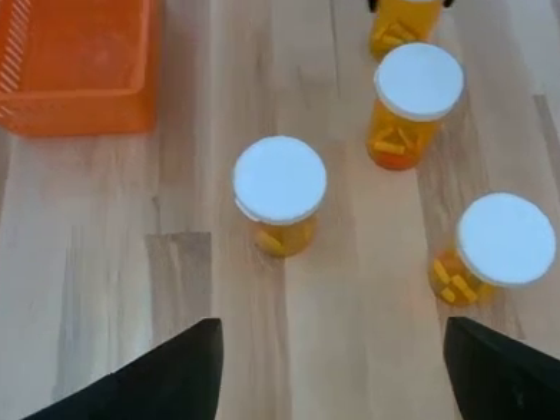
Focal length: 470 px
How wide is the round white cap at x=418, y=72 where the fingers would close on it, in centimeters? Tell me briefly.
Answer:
Measured across, the round white cap at x=418, y=72 comes to 4.5 centimeters.
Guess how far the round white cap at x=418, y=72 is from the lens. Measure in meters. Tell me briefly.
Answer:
Measured from the camera, the round white cap at x=418, y=72 is 0.243 meters away.
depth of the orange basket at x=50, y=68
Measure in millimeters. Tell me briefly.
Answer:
Seen from the camera, the orange basket at x=50, y=68 lies at a depth of 317 millimeters.
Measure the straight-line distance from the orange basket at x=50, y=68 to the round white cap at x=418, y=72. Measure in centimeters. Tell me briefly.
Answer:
The orange basket at x=50, y=68 and the round white cap at x=418, y=72 are 24.7 centimeters apart.
